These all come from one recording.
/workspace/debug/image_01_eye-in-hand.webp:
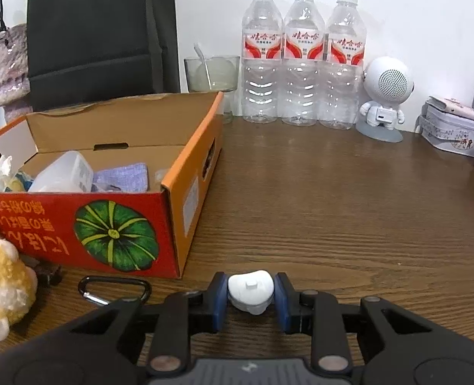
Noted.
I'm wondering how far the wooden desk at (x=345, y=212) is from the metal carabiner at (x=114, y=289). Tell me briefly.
About 202 mm, straight-line.
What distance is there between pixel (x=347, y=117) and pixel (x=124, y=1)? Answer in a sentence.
I'd say 385 mm.
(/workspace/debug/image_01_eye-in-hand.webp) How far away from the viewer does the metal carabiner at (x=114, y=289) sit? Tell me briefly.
About 172 mm.
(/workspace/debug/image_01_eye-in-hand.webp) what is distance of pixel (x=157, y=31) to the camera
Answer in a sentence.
I'd estimate 352 mm.
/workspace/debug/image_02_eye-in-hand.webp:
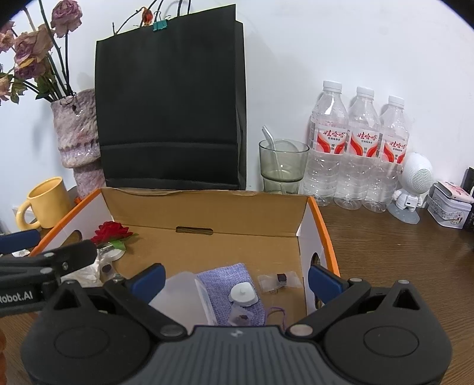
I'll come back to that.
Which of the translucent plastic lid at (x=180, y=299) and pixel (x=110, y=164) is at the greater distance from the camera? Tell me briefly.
Probably pixel (x=110, y=164).
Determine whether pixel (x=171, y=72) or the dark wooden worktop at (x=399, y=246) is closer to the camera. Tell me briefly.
pixel (x=171, y=72)
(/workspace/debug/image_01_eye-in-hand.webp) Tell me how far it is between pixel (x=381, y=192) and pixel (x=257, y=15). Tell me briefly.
Best guess: 302 mm.
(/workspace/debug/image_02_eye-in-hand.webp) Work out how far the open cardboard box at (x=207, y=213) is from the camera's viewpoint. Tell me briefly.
About 306 mm.
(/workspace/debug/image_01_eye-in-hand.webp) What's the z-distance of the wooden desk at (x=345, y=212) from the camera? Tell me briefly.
Around 245 mm.
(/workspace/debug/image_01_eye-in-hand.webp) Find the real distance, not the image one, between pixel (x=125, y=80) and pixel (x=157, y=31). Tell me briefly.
~85 mm
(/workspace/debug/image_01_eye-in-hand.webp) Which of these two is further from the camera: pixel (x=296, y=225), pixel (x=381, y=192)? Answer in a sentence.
I'd go with pixel (x=381, y=192).
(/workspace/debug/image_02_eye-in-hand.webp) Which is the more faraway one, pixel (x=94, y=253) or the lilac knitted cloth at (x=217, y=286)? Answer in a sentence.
The lilac knitted cloth at (x=217, y=286) is deeper.
